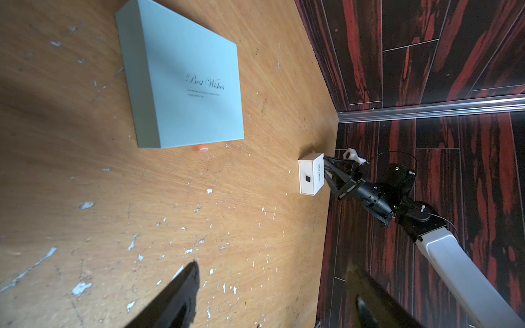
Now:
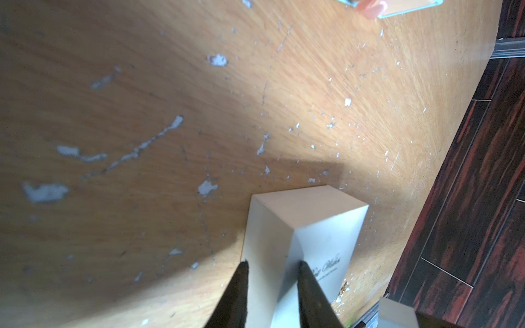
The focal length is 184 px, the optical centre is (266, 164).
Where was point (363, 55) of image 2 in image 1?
[214, 161]
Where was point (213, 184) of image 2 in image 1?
[87, 283]
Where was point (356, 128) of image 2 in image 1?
[223, 203]
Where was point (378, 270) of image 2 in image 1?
[296, 302]
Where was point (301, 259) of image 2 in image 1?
moved
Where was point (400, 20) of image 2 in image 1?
hidden
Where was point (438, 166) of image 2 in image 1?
[326, 199]
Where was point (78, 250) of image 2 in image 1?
out of view
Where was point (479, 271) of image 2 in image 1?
[370, 275]
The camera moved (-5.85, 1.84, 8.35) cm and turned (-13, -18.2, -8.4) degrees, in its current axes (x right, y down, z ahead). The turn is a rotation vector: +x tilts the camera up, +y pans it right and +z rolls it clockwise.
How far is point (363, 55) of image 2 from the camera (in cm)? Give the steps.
Same point in image 1: (214, 161)
Lens distortion: small, but non-square pixels can throw off triangulation
Depth by eye ≈ 13.6 cm
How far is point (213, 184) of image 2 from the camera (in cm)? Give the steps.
Same point in image 1: (87, 283)
Lens distortion: small, but non-square pixels can throw off triangulation
Depth by eye ≈ 9.1 cm
